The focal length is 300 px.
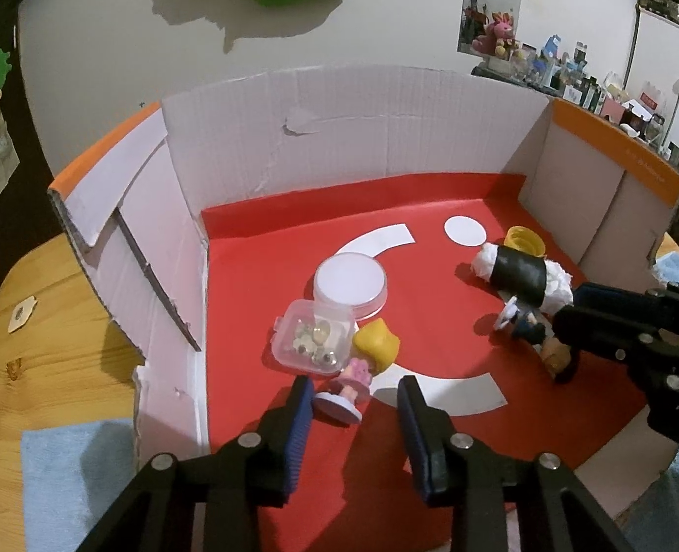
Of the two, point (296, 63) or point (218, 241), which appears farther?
point (296, 63)

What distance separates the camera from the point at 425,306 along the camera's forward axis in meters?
0.161

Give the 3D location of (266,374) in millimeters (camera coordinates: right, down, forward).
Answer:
(-35, 46, 135)

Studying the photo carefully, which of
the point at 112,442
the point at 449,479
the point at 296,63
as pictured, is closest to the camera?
the point at 449,479

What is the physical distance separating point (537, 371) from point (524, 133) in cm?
18.3

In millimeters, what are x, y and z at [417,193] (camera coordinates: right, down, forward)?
(58, -63, 216)

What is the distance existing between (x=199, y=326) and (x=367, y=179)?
0.142 meters

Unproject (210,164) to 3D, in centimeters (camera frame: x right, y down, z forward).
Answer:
(-7.8, -6.9, 16.3)

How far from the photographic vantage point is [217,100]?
0.139 m

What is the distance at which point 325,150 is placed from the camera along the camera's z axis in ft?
0.591

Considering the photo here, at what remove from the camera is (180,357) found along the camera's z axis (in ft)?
0.407

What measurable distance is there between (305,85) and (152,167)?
0.095m

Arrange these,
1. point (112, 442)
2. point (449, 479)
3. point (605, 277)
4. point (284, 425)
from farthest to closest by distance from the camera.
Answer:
point (605, 277) > point (112, 442) > point (284, 425) > point (449, 479)

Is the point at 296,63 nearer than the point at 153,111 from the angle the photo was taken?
No

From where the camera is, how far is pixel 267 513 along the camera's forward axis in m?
0.089

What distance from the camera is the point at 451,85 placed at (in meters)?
0.162

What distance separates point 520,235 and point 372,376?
148 millimetres

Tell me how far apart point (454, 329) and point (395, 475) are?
0.082m

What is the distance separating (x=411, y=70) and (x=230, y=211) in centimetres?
14.8

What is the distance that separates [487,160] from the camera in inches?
8.07

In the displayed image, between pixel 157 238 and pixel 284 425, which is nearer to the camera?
pixel 284 425

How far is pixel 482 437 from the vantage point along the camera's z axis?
0.350ft

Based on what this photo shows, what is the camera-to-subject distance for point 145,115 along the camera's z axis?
0.108m
